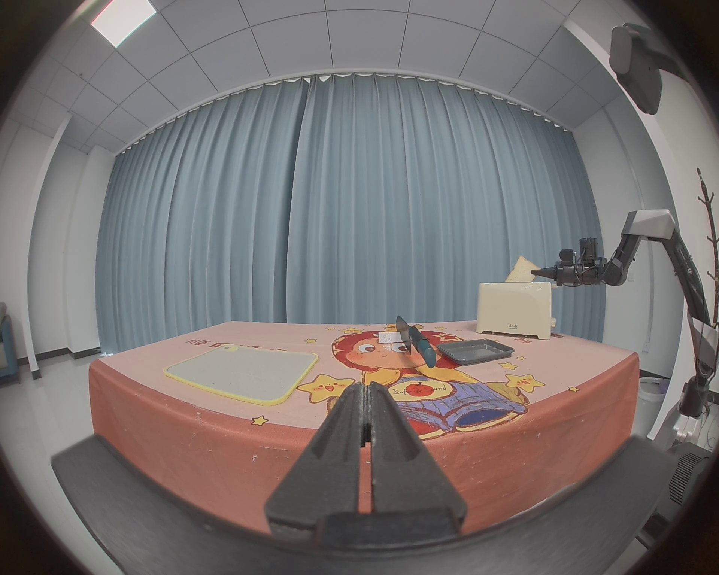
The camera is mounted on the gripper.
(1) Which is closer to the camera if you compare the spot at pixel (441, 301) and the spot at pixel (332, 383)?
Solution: the spot at pixel (332, 383)
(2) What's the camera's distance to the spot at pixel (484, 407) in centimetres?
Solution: about 19 cm
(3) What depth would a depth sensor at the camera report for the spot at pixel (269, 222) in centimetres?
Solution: about 121 cm
